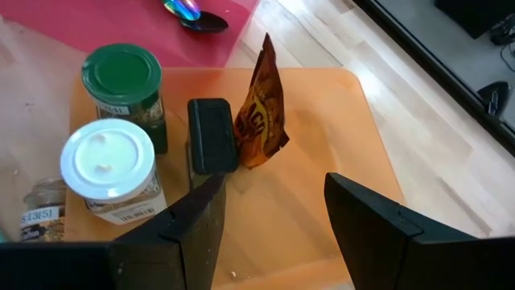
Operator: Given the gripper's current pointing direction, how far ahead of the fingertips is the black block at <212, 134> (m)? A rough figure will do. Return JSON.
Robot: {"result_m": 0.08}
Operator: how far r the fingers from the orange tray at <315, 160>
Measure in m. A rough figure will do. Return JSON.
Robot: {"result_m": 0.19}
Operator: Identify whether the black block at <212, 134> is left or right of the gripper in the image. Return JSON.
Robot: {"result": "left"}
